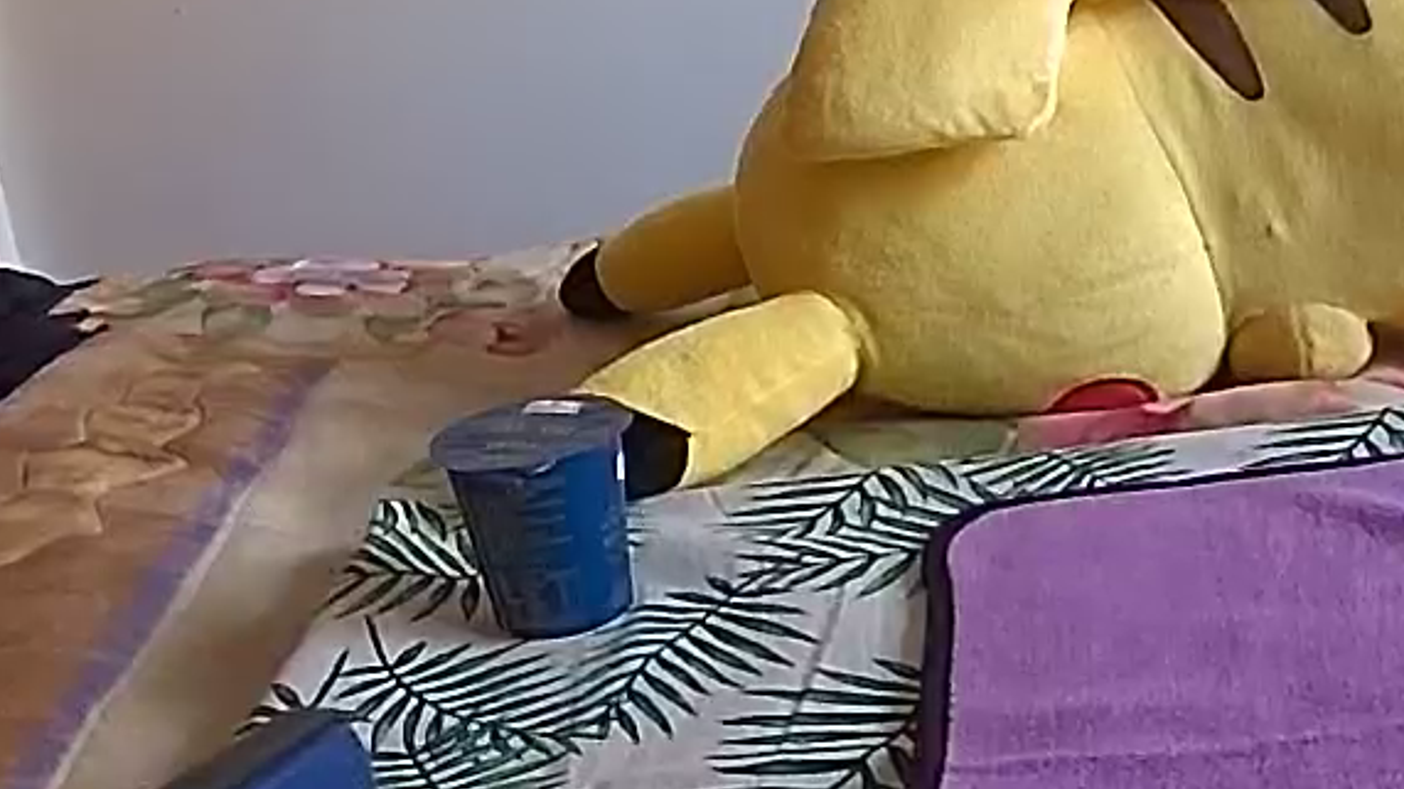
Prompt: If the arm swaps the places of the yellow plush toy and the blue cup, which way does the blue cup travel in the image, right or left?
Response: Right.

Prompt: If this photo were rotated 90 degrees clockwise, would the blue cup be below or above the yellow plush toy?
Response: Above.

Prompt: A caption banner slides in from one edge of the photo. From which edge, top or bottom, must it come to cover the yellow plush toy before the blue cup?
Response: Top.

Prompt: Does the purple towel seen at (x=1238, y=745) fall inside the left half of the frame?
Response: No.

